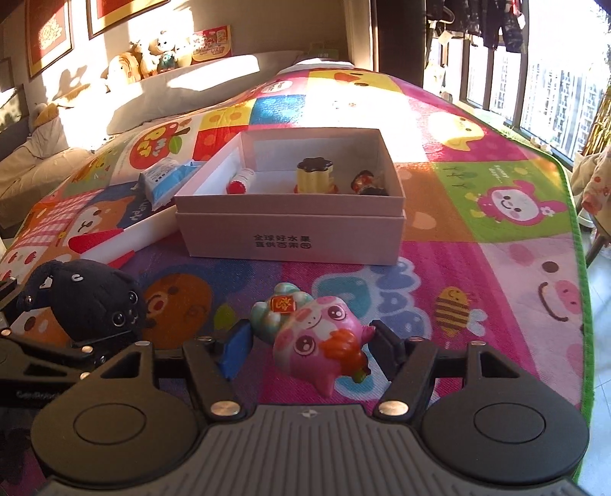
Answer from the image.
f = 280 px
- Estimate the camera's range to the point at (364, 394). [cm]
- 16.3 cm
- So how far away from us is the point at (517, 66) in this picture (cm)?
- 178.1 cm
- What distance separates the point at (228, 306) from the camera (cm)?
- 22.2 cm
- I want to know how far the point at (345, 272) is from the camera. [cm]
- 24.5 cm
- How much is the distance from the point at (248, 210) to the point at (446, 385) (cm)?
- 19.7 cm
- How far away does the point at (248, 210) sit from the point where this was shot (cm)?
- 22.6 cm
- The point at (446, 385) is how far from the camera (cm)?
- 15.4 cm
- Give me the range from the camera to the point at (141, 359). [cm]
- 7.3 cm
